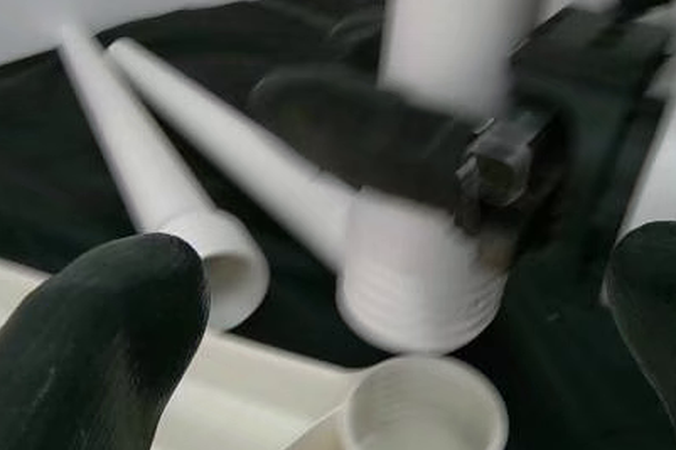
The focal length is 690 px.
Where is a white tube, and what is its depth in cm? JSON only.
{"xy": [164, 196], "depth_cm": 35.8}
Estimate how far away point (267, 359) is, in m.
0.271
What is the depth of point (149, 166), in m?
0.388
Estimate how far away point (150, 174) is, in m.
0.380
